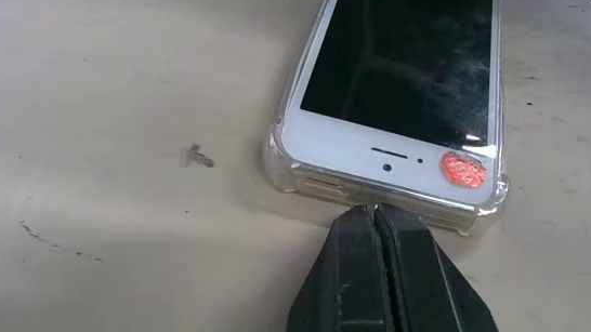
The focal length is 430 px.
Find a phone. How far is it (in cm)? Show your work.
Pixel: (391, 116)
Edges: (306, 51), (500, 98)
Span in the image = √((500 − 306)² + (98 − 51)²) = 200 px
Actual span ≈ 5.6 cm
Depth = focal length × actual span / span in the image = 430 × 5.6 / 200 = 12.0 cm
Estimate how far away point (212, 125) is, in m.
0.109
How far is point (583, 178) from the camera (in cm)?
11.6
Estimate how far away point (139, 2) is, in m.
0.131
